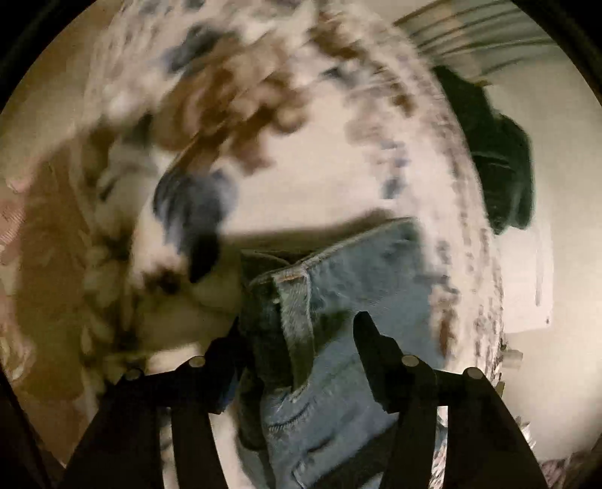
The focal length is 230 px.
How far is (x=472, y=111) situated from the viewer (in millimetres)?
724

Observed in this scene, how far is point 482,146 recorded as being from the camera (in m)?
0.743

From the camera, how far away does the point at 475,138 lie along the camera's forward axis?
2.442ft
